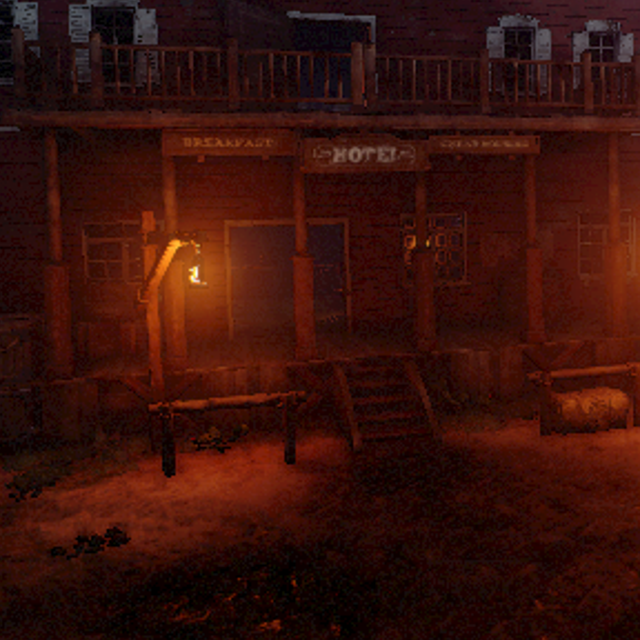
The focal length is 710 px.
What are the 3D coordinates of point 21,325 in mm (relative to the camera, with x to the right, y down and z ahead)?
(-4301, 30, 11214)

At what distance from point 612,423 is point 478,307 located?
514 centimetres

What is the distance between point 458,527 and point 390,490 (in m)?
1.34

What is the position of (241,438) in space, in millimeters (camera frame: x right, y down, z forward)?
(-1092, 1724, 10991)

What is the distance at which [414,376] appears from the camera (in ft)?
36.0

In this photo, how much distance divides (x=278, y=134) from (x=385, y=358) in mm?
3968

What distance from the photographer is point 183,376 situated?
1155cm

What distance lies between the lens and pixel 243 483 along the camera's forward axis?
908 cm

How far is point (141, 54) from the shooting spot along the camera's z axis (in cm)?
1334

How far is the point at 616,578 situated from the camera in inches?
235

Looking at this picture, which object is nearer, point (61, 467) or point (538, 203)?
point (61, 467)

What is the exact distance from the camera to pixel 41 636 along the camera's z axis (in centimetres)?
599

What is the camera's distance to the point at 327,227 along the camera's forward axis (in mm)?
26168

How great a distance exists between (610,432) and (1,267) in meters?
10.8

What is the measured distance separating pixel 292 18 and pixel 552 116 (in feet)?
18.2

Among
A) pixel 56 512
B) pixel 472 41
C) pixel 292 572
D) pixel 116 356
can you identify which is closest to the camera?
pixel 292 572

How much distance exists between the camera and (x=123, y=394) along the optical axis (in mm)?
11465

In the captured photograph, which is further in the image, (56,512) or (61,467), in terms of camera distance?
(61,467)

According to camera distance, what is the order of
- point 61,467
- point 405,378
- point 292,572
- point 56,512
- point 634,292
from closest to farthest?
point 292,572 < point 56,512 < point 61,467 < point 405,378 < point 634,292

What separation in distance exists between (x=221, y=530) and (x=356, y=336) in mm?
6562

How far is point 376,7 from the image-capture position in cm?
1383

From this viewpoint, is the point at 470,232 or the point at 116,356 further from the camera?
the point at 470,232

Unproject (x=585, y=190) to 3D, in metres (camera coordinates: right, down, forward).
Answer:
(5.87, -2.86, 14.82)
